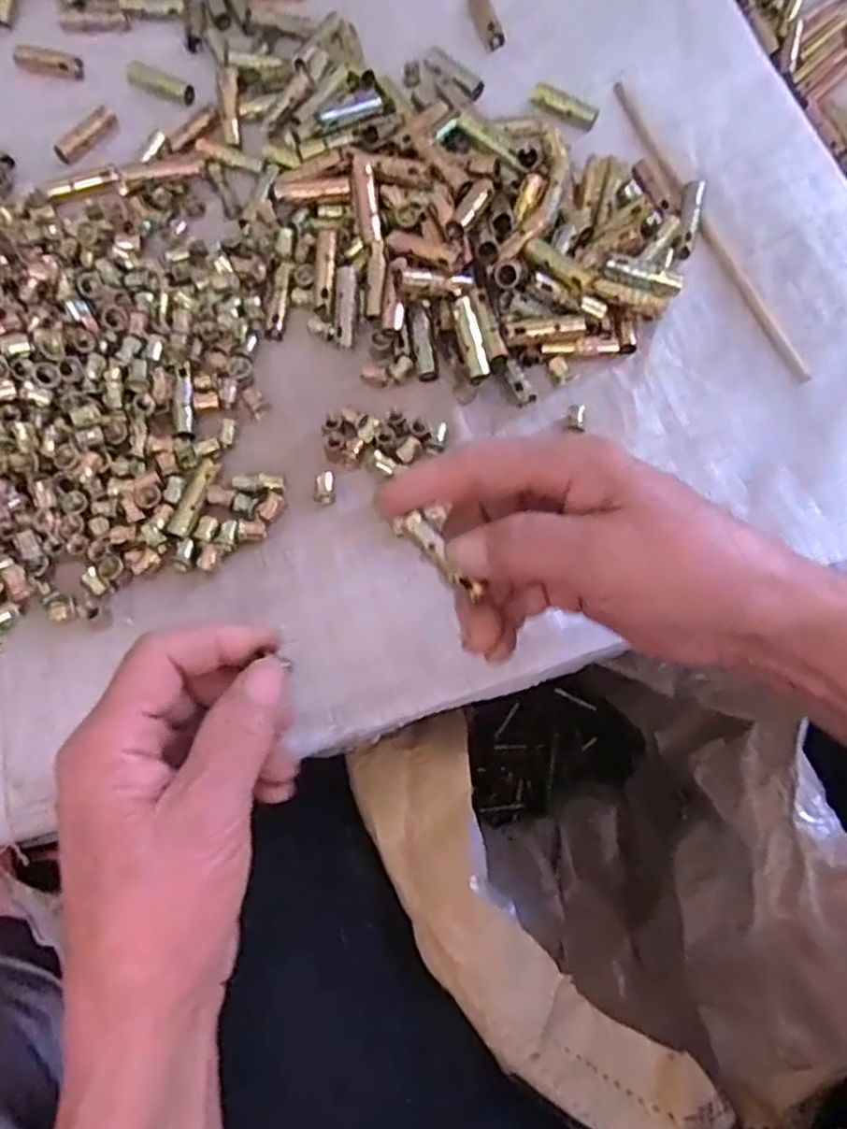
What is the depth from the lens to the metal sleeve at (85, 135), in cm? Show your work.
Edges: (59, 159), (113, 112)
True size across the view: about 4.1 cm
Size in the image = sqrt((113 - 59)^2 + (159 - 112)^2) = 72 px
Focal length: about 730 px
Depth = focal length * true size / size in the image = 730 * 4.1 / 72 = 41.6 cm
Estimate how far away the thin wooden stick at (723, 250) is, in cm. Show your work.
Edges: (615, 84), (804, 383)
True size across the view: about 19.1 cm
Size in the image = sqrt((804 - 615)^2 + (383 - 84)^2) = 354 px
Depth = focal length * true size / size in the image = 730 * 19.1 / 354 = 39.4 cm
